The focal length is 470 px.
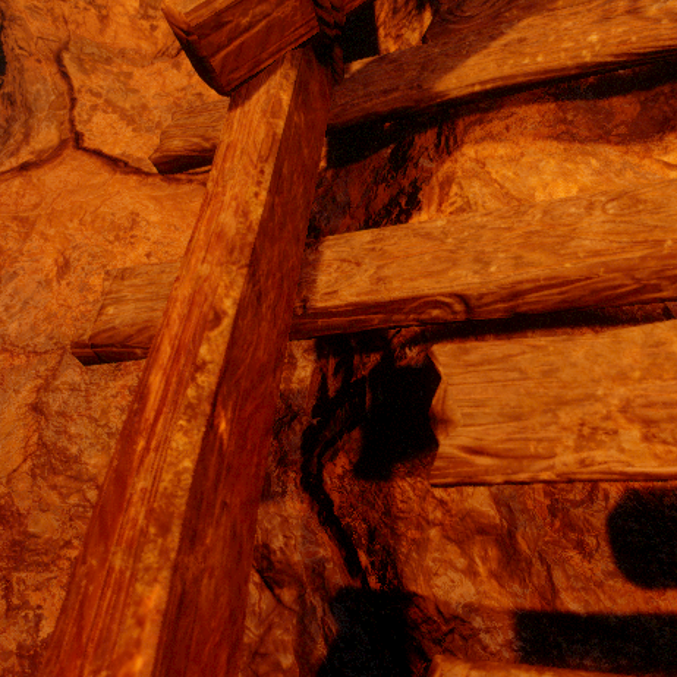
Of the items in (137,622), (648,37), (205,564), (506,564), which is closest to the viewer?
(137,622)

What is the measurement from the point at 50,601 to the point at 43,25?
2.48 metres

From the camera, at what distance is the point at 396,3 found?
1686mm

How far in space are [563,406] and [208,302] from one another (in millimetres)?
570

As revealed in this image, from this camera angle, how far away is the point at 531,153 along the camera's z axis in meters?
1.26

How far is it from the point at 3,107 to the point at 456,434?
119 inches

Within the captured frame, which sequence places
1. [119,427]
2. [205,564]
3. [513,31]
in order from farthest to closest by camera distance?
[119,427] > [513,31] > [205,564]

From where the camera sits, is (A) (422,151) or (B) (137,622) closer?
(B) (137,622)

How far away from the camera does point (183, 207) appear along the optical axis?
1.93 metres

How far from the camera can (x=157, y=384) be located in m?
0.72

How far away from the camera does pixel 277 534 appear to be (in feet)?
3.89

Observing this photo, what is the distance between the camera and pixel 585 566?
804mm

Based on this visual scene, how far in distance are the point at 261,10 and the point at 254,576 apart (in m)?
1.31

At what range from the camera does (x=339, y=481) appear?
118 cm

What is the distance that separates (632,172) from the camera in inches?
46.5

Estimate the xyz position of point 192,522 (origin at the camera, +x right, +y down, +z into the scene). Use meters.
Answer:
(-0.18, 0.23, 0.59)

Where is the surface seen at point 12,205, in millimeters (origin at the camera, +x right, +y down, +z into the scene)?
(-1295, -517, 2107)

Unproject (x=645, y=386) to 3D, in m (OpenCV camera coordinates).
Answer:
(0.46, 0.07, 0.65)

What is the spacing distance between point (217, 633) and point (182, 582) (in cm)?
11

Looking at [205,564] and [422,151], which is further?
[422,151]

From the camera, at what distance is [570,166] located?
4.01 feet

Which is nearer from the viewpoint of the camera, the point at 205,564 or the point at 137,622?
the point at 137,622

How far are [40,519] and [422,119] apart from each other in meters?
1.62
